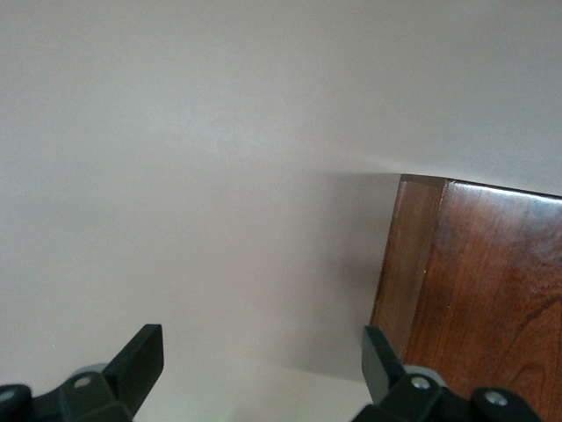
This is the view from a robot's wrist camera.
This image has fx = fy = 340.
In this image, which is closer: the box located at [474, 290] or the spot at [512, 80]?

the box located at [474, 290]

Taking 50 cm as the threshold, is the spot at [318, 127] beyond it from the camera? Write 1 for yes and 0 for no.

1

